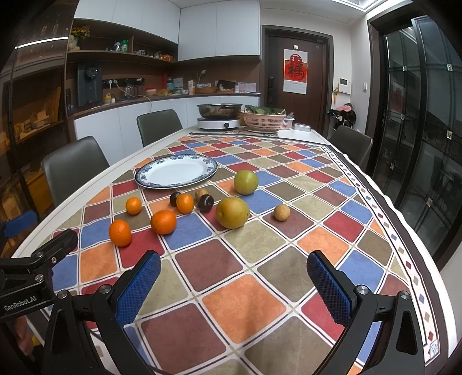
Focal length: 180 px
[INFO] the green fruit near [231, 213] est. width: 5 cm
